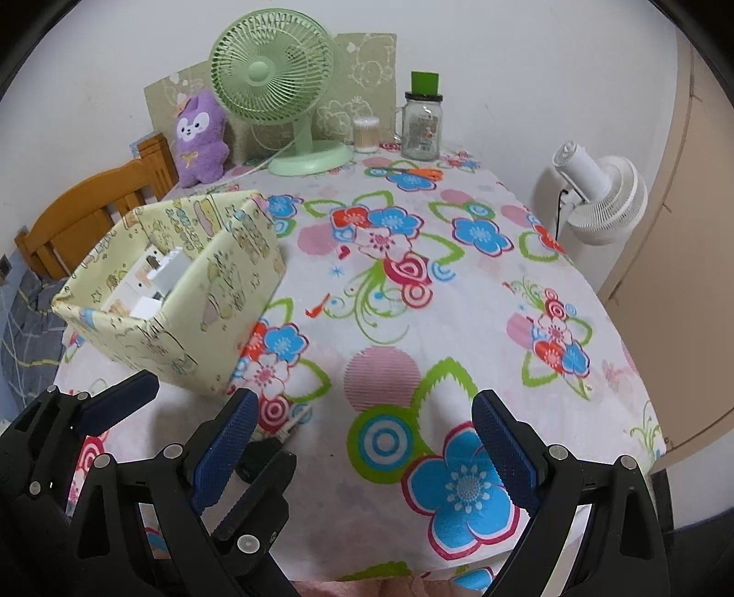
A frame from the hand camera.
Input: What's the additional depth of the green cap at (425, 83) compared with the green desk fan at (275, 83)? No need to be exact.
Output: 75 millimeters
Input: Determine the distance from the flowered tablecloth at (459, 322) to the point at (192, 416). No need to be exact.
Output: 240 millimeters
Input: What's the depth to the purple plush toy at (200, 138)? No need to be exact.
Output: 423 millimeters
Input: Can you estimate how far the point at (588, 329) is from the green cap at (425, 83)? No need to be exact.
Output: 468 millimeters
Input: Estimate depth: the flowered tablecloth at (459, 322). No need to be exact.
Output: 239 millimeters
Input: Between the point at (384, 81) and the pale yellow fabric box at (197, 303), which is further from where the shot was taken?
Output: the point at (384, 81)
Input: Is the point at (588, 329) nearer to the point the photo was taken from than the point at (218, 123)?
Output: yes
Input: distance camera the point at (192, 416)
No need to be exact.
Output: 187 millimeters
